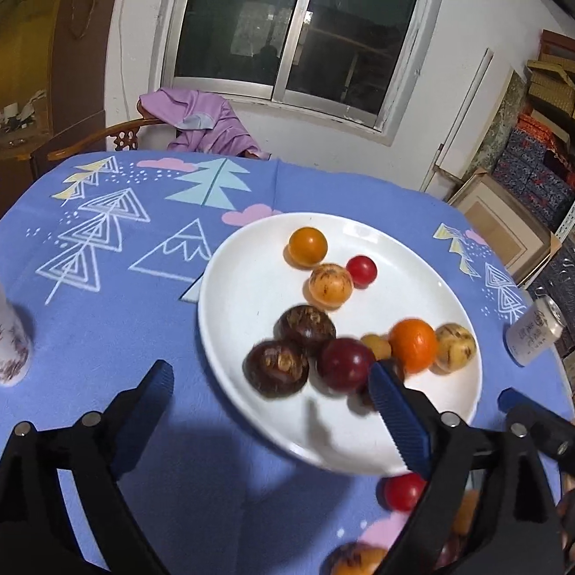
What's the depth of the dark brown fruit seen at (275, 368) in this frame? Report lengths in centimeters. Answer in a sentence.
In this image, the depth of the dark brown fruit seen at (275, 368) is roughly 16.0 cm.
What's the depth of the speckled tan fruit seen at (455, 340) in this frame? Report lengths in centimeters. Answer in a sentence.
In this image, the depth of the speckled tan fruit seen at (455, 340) is roughly 18.8 cm.
What's the depth of the white plate seen at (248, 284) in this frame? Report lengths in centimeters. Answer in a sentence.
In this image, the depth of the white plate seen at (248, 284) is roughly 22.9 cm.
Let's figure out how wide the dark brown fruit seen at (275, 368) is. Report lengths in centimeters. Answer in a sentence.
To fit around the dark brown fruit seen at (275, 368), the fingers should spread 4.1 cm.
Work out how far the white plate seen at (248, 284) is from the dark brown fruit seen at (275, 368). Report lengths in centimeters. Answer in a sentence.
distance from the white plate seen at (248, 284) to the dark brown fruit seen at (275, 368) is roughly 8.9 cm
